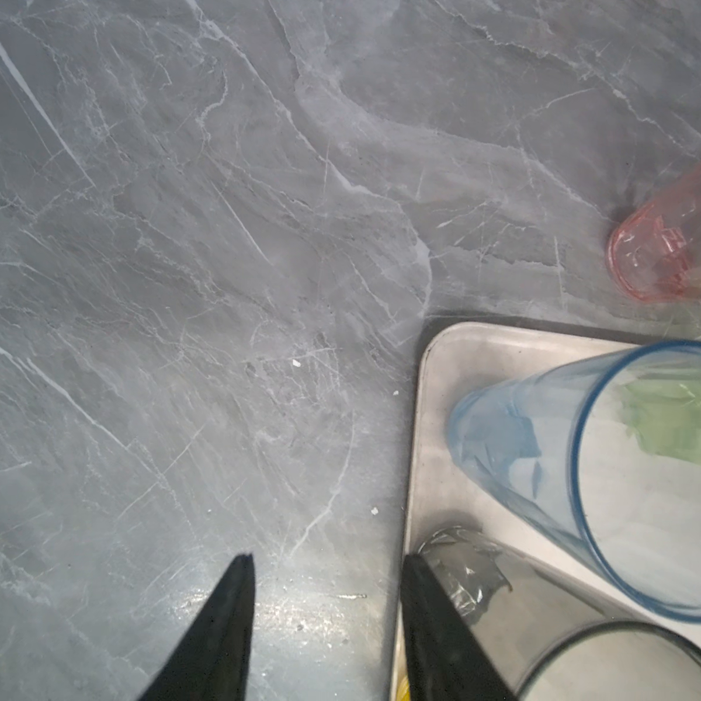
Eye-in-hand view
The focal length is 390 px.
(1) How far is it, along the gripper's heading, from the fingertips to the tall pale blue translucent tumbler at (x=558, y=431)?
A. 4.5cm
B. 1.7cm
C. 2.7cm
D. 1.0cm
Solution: A.
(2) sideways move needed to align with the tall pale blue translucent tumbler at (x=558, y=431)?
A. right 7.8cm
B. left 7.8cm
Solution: A.
